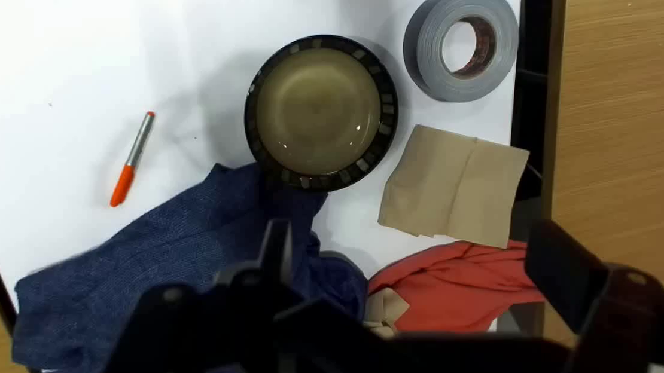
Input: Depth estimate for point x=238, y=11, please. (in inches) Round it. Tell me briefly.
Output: The camera sees point x=238, y=11 at a depth of 21 in.
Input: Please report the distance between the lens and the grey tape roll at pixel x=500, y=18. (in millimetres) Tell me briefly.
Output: In camera coordinates, the grey tape roll at pixel x=500, y=18 has a depth of 583 mm.
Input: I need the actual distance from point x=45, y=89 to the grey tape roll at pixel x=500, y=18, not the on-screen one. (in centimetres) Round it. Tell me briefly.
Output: The estimated distance from the grey tape roll at pixel x=500, y=18 to point x=45, y=89 is 58 cm.
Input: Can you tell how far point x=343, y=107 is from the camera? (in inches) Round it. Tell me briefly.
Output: Point x=343, y=107 is at a depth of 24 in.
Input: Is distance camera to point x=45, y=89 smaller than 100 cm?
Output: Yes.
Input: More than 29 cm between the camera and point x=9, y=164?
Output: Yes.
